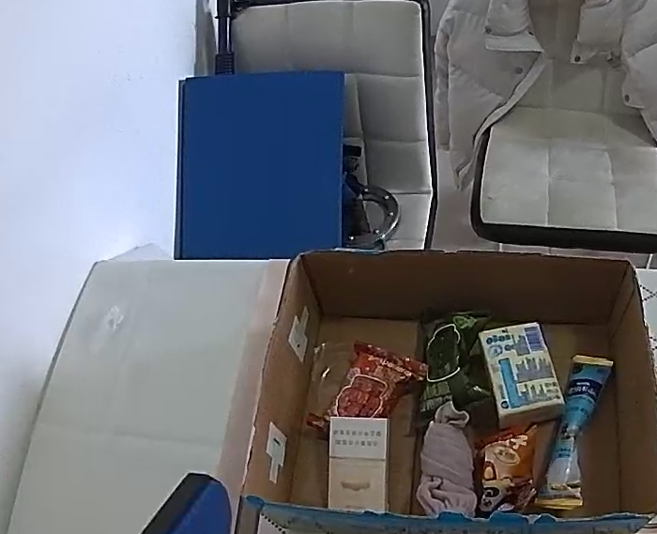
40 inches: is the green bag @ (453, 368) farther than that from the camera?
No
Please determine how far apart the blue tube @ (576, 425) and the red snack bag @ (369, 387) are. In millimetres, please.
Roughly 203 millimetres.
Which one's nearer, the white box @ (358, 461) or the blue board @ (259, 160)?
The white box sits closer.
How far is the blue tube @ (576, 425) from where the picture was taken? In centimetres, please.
The camera is 48.1 centimetres from the blue tube @ (576, 425).
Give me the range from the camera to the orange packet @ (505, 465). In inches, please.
Estimated at 18.0 inches.
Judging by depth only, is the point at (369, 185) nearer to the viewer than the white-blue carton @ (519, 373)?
No
